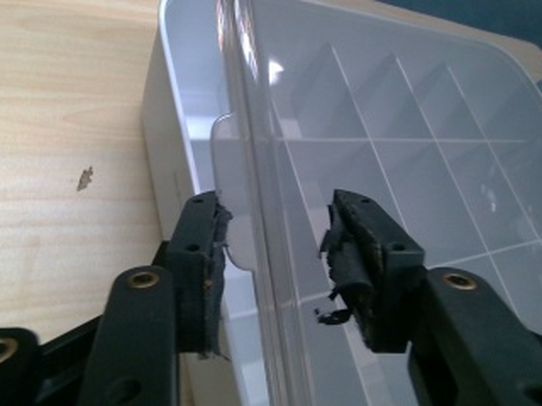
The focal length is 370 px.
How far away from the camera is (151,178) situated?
211 mm

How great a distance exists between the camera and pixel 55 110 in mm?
201

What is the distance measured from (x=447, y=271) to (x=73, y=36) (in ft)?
0.82

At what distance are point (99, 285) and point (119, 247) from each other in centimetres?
2.1

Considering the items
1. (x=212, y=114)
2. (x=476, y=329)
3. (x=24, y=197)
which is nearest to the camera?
(x=476, y=329)

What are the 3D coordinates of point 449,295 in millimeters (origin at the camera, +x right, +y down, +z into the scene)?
(32, 16, 67)

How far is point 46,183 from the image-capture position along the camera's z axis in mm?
183

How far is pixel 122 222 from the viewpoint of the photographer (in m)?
0.19

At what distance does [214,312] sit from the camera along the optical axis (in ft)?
0.26

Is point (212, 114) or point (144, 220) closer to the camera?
point (144, 220)

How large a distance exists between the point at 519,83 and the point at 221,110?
23.5cm

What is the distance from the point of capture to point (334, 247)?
0.300 feet

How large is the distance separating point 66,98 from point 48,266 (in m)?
0.10

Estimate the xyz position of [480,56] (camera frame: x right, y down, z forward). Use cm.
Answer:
(16.1, -11.3, 29.4)

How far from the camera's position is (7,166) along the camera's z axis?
177mm

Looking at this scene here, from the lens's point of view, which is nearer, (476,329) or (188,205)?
(476,329)

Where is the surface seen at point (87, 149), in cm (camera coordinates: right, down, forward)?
(-10.4, -3.0, 20.0)

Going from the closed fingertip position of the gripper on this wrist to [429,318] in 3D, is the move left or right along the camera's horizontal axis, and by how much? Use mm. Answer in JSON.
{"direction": "right", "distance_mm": 27}

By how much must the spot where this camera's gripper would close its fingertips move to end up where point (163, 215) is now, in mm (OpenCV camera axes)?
(-57, -1, 73)

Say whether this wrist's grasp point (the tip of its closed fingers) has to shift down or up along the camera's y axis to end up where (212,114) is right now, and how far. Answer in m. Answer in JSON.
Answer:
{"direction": "up", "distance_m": 0.067}

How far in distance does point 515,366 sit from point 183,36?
0.665 feet

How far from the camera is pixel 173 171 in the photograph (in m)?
0.16

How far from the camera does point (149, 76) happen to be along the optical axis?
0.601ft

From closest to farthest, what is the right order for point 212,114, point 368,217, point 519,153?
point 368,217
point 212,114
point 519,153

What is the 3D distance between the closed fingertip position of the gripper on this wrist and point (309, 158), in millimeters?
107

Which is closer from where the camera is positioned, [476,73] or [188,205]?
[188,205]
